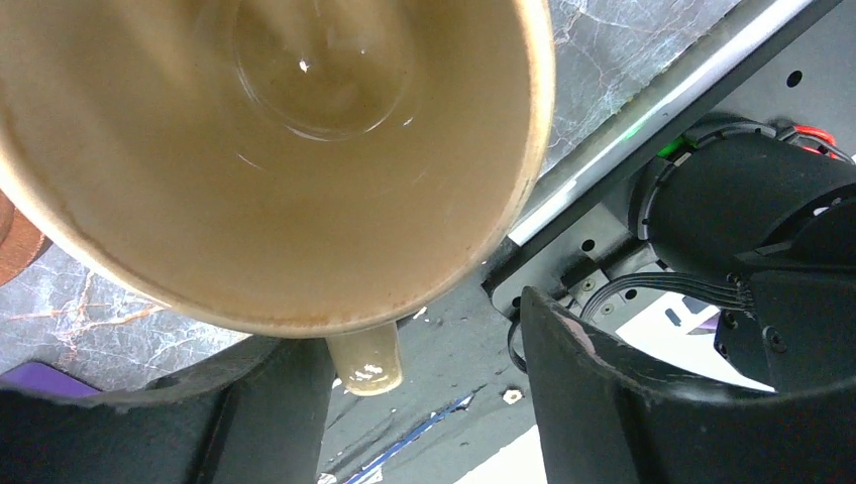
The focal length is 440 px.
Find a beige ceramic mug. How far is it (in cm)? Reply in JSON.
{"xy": [274, 151], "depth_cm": 12.5}
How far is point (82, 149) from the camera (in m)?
0.07
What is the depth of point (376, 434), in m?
0.24
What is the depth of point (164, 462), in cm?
5.6
